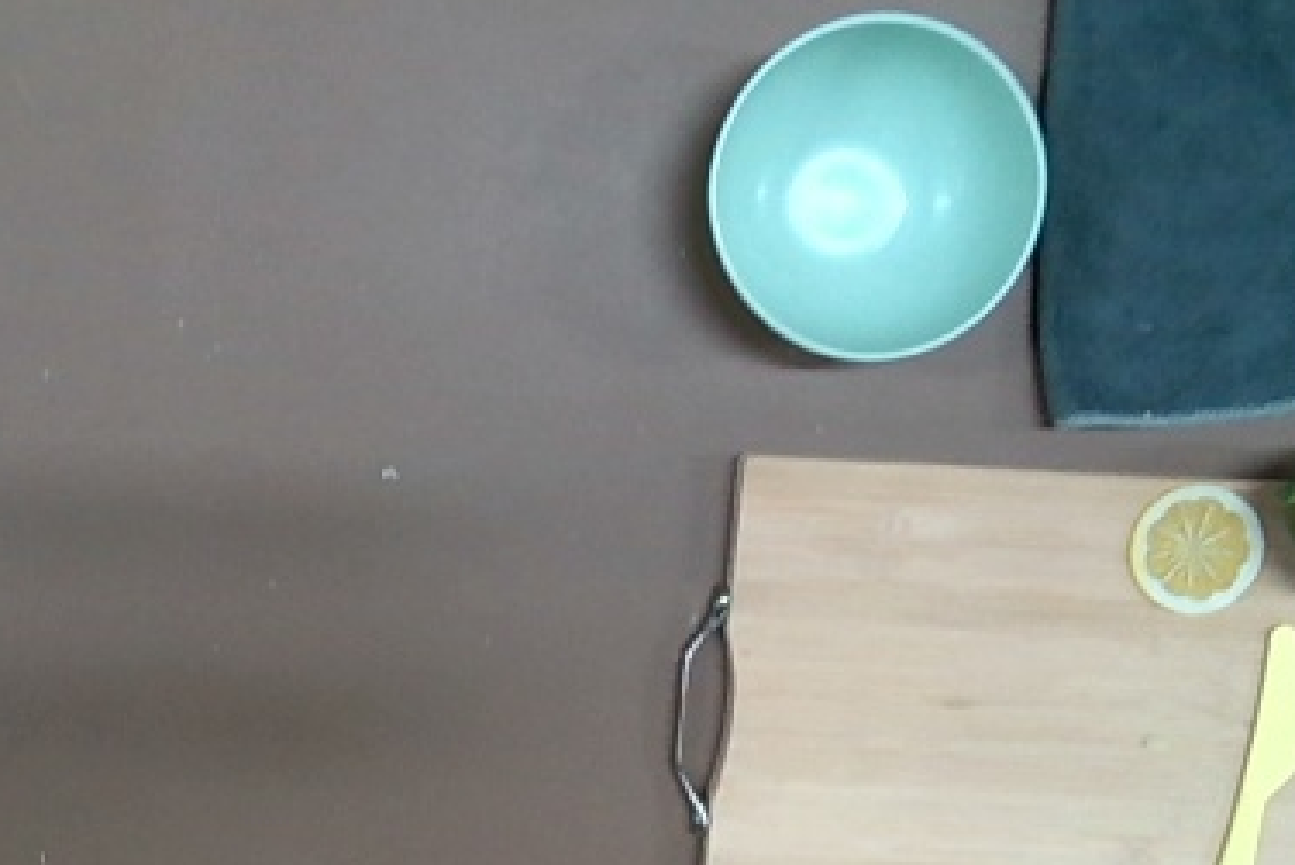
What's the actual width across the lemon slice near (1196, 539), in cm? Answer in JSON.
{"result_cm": 6}
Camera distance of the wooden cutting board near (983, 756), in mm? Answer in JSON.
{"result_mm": 607}
